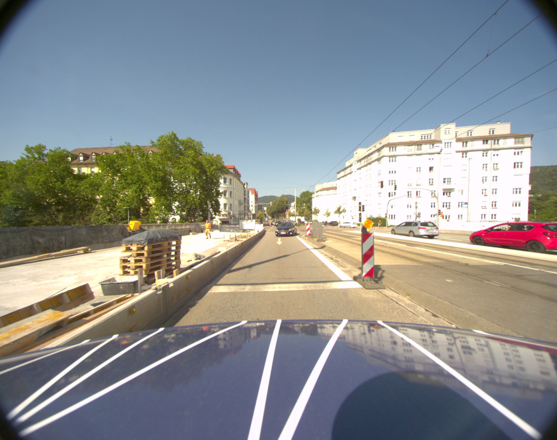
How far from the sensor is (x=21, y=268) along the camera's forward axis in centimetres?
731

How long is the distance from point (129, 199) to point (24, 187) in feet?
55.2

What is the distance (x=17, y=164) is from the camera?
32.2 metres

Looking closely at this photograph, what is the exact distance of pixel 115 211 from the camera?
3205 centimetres

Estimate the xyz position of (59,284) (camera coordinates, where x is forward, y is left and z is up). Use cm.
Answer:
(568, 639, -181)

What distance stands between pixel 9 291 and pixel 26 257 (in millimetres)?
5586

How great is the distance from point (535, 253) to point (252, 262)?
12.6 meters

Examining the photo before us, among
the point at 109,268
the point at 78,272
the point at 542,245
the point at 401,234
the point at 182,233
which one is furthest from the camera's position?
the point at 182,233

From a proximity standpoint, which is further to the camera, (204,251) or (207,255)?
(204,251)

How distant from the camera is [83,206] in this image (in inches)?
1382

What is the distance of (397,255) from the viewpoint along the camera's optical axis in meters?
8.18

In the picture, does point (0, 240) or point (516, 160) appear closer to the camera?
point (0, 240)

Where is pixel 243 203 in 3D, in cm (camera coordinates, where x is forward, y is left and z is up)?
(6187, 1152, 596)

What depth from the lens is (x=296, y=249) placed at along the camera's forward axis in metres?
11.1

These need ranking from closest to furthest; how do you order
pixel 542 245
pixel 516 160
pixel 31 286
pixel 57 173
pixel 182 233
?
1. pixel 31 286
2. pixel 542 245
3. pixel 182 233
4. pixel 57 173
5. pixel 516 160

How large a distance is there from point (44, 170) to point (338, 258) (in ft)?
196

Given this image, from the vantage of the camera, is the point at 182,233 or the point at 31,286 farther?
the point at 182,233

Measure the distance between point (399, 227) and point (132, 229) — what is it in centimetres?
2263

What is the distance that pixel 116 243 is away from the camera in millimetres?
13568

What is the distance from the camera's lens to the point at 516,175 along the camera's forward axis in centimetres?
4294

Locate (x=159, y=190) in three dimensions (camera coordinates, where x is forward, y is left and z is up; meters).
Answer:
(29.65, 18.15, 4.79)

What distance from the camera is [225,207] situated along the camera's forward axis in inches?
2040

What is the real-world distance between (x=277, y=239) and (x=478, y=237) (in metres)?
13.3
